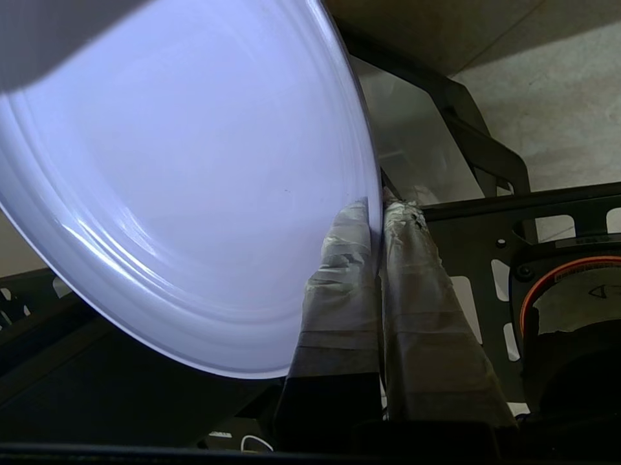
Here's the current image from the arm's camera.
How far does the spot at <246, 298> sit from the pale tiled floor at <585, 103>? 622 millimeters
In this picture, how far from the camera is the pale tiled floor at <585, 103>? 588 millimeters
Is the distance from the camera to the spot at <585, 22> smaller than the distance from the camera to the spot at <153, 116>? no
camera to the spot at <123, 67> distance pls 185 millimeters
